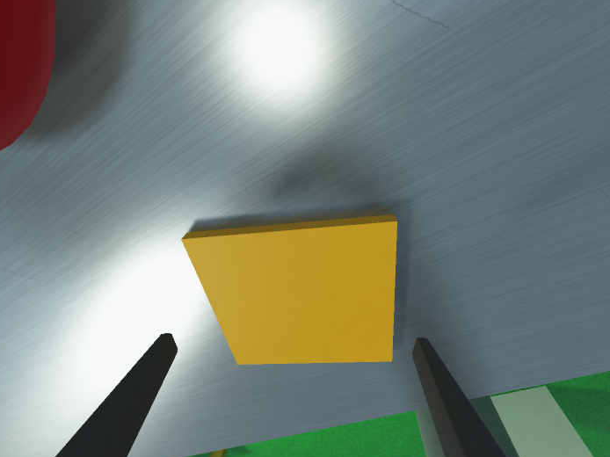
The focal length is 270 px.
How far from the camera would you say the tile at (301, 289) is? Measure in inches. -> About 5.8 inches
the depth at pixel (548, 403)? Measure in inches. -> About 47.7 inches
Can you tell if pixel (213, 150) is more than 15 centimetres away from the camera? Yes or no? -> No
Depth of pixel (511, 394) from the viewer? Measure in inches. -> About 51.4 inches
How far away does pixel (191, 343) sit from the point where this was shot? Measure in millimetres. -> About 192 millimetres
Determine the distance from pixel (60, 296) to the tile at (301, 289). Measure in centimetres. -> About 16.1 centimetres
